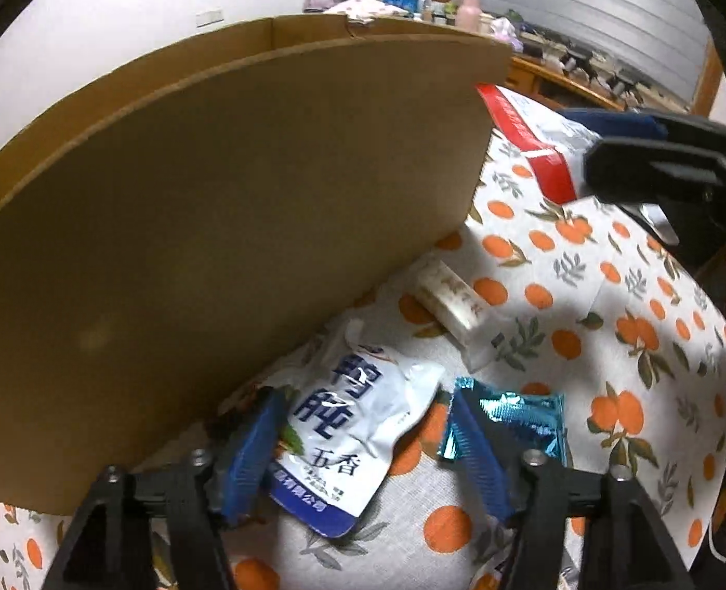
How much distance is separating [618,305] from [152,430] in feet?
0.89

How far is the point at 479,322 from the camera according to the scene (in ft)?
0.46

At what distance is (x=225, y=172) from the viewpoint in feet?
0.21

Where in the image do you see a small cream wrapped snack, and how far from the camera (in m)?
(453, 297), 0.147 m

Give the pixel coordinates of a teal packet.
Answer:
(511, 418)

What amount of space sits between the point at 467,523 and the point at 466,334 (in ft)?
0.28

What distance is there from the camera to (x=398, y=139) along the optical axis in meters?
0.10

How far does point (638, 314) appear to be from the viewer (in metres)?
0.16

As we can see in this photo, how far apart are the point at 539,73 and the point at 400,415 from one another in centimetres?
126.5

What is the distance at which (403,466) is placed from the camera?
0.12 metres

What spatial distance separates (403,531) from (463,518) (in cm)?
2.5

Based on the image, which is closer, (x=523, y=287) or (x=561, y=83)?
(x=523, y=287)

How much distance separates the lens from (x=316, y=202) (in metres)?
0.09

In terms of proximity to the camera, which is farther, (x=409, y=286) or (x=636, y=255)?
(x=636, y=255)

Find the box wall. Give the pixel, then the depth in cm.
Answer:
(214, 225), 7.2 cm

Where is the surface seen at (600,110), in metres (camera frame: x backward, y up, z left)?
(-0.091, 0.081, -0.101)

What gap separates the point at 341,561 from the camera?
0.09 meters

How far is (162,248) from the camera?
6.4 centimetres

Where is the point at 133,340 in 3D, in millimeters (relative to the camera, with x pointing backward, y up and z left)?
(-72, -12, 64)

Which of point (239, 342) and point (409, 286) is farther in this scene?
point (409, 286)
